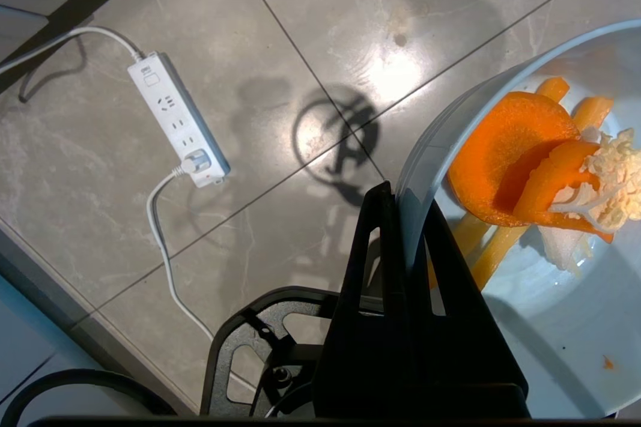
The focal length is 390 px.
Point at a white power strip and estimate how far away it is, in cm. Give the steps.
Pixel: (154, 74)
Endpoints: (144, 59), (218, 183)
Span in the image = √((218 - 144)² + (183 - 59)²) = 144 px
Real span ≈ 21.8 cm
Distance = focal length × real span / span in the image = 390 × 21.8 / 144 = 59.0 cm
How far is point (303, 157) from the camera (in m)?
0.680
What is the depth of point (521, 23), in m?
0.629
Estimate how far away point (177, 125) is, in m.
0.623
